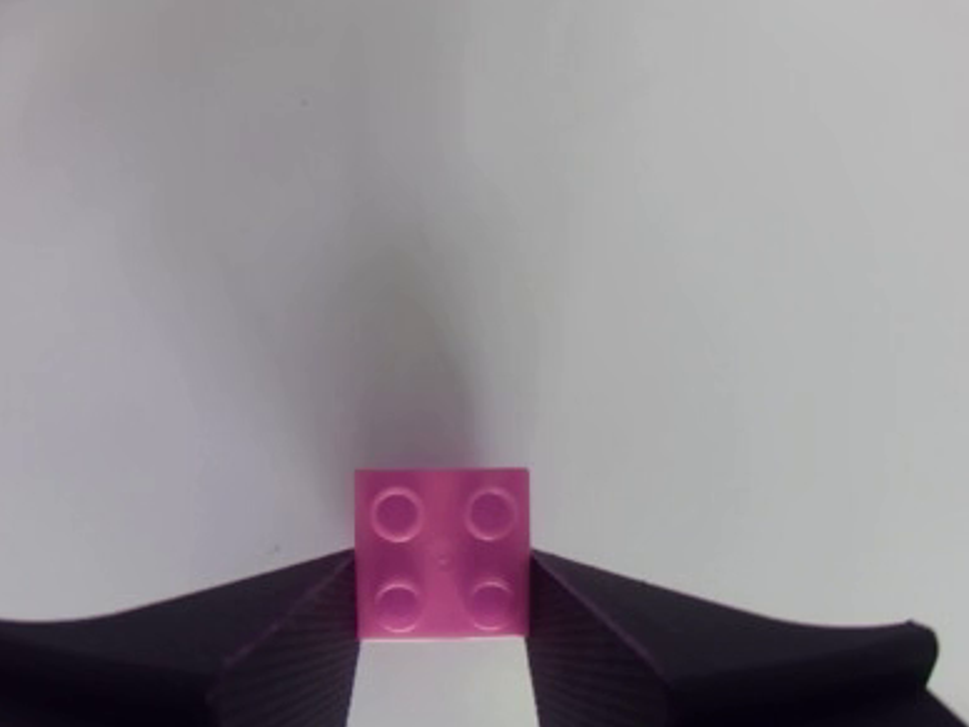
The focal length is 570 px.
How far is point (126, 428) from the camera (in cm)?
12.3
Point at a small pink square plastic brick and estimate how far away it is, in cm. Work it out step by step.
Position in the image: (438, 518)
Edges: (355, 554), (528, 554)
Size in pixels = 528 - 355 = 173 px
Real size ≈ 3.0 cm
Distance from the camera = focal length · real size / size in pixels = 570 · 3.0 / 173 = 9.9 cm
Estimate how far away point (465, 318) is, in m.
0.13
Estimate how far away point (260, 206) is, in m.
0.13
